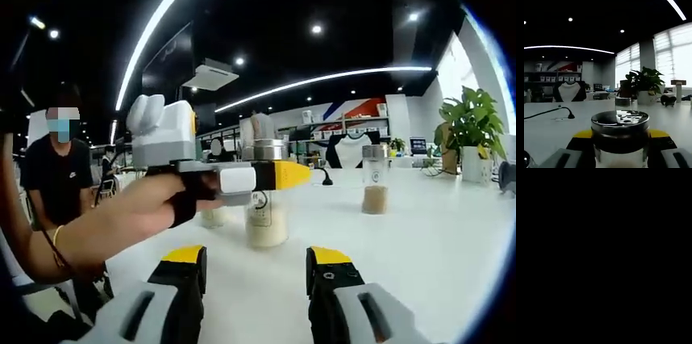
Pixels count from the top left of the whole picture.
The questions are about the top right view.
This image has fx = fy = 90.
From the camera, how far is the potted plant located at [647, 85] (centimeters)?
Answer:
77.9 cm
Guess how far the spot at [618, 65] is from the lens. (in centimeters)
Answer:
419.0 cm
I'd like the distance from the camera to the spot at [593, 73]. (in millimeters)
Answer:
5246 mm
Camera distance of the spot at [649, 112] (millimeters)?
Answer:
510 mm
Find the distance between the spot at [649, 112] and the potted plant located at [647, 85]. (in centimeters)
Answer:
33.7 cm
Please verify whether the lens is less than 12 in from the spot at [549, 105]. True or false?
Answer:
false
